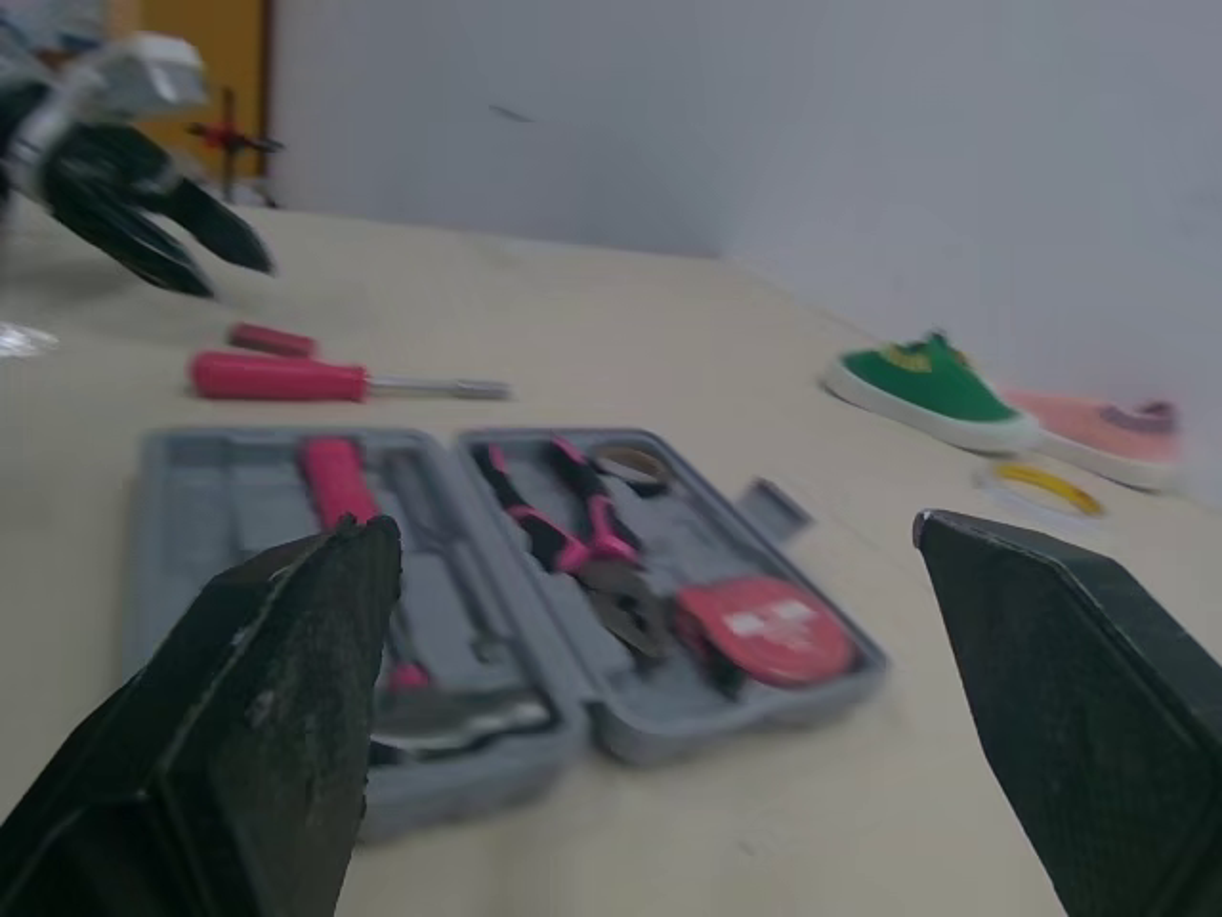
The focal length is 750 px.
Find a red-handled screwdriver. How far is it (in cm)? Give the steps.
Position in the image: (222, 373)
Opposite edges: (189, 374), (506, 384)
Size in the image = sqrt((506 - 189)^2 + (384 - 374)^2) = 317 px
Real size: about 17.3 cm
Depth = focal length * real size / size in the image = 750 * 17.3 / 317 = 40.9 cm
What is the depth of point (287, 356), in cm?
44.3
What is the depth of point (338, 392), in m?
0.407
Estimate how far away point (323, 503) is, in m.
0.287
